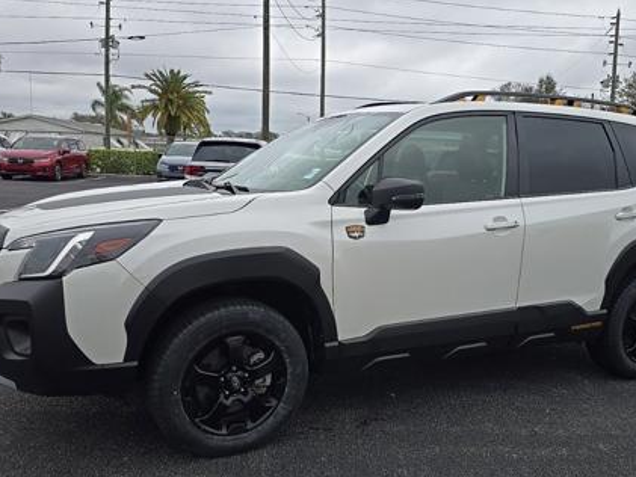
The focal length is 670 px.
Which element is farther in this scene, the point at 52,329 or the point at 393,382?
the point at 393,382

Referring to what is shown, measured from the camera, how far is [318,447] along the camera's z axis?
337cm

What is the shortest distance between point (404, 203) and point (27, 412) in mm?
2391

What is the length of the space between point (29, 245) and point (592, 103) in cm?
353

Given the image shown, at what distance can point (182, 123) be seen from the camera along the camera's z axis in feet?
165

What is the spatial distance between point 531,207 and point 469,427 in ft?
4.26

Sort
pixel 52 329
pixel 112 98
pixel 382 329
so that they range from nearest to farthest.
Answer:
pixel 52 329 → pixel 382 329 → pixel 112 98

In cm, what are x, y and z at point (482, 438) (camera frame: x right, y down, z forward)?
(87, 106, 347)

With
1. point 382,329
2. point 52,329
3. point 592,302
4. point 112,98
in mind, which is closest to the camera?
point 52,329

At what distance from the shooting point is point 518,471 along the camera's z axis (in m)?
3.11

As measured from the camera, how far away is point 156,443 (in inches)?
135

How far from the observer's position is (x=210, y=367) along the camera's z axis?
319cm

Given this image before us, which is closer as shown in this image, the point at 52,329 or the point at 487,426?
the point at 52,329

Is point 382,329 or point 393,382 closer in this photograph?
point 382,329

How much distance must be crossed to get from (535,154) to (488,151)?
1.07ft

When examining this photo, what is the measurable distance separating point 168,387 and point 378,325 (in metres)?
1.08

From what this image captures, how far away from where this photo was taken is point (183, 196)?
3465mm

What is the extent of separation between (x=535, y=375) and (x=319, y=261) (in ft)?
6.82

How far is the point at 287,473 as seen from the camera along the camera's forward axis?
3.11m

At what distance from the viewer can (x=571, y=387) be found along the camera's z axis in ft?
13.9

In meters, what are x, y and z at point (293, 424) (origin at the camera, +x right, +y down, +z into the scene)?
(-0.13, 1.02, 3.64)

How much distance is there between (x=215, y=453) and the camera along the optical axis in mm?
3208

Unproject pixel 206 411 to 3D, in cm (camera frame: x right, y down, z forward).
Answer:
(-53, 83, 322)
